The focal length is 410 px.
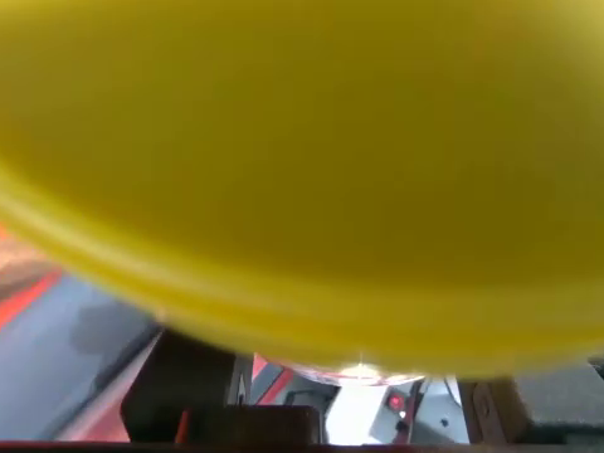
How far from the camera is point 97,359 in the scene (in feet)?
0.699

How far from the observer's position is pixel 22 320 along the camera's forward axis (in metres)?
0.214

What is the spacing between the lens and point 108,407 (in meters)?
0.207

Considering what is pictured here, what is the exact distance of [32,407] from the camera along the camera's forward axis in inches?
7.84

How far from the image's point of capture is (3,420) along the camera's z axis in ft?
0.640

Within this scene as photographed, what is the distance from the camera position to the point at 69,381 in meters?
0.206

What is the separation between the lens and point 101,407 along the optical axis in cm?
20.4

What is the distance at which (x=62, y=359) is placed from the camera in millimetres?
210

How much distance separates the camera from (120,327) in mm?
222
